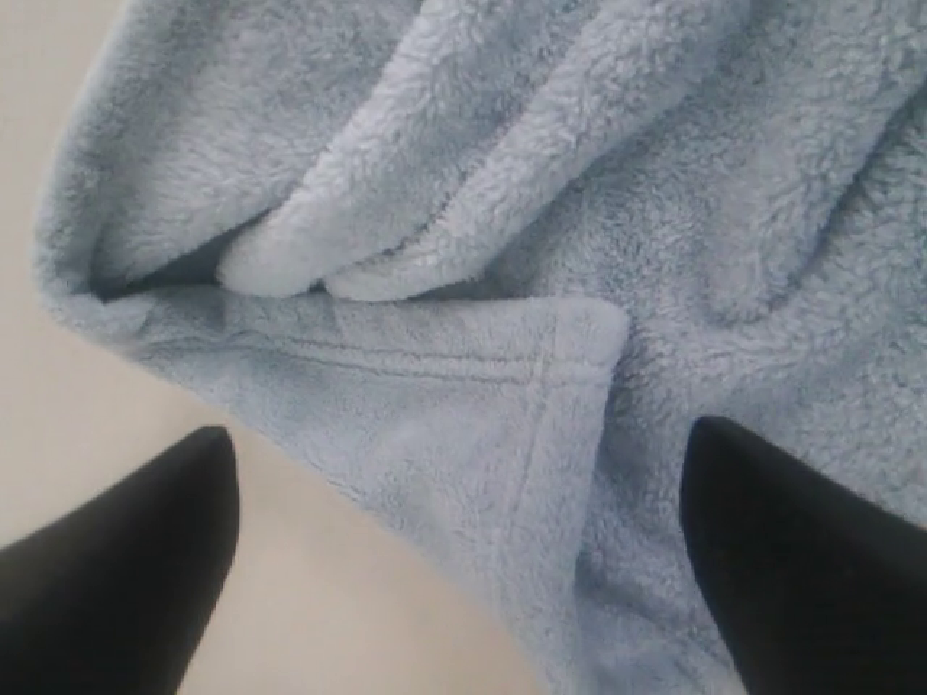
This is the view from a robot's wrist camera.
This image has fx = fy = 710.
### Is the pointing axis of your fingers within 0.94 centimeters of the towel @ (493, 391)?
No.

